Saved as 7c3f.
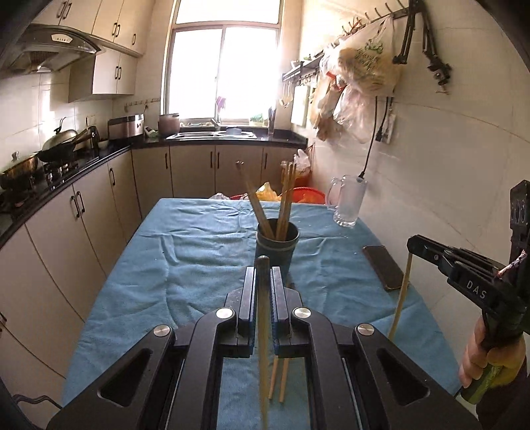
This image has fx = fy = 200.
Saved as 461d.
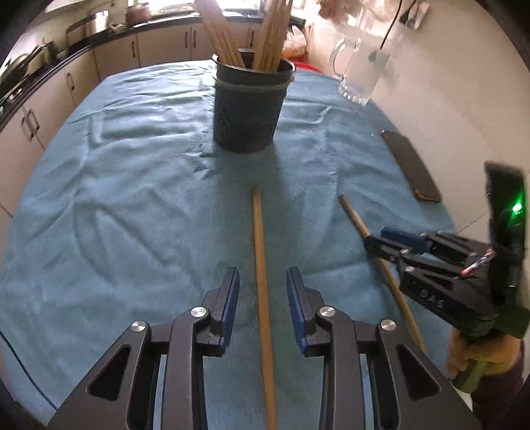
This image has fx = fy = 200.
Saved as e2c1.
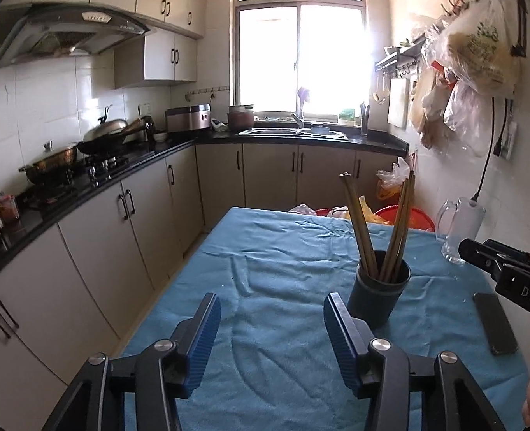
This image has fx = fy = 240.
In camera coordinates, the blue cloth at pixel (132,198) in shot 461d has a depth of 17.0cm.
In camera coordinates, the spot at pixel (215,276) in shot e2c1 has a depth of 43.8cm.
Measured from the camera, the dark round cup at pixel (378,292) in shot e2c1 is 28.3cm away.
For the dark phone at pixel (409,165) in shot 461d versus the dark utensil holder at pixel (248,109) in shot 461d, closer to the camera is the dark utensil holder.
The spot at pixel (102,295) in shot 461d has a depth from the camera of 12.2cm.
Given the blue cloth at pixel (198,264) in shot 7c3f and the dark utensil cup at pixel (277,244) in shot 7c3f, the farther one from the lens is the blue cloth.
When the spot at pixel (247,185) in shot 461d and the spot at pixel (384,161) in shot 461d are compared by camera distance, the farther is the spot at pixel (384,161) in shot 461d.
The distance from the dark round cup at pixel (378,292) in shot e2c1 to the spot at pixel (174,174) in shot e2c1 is 138.6cm.
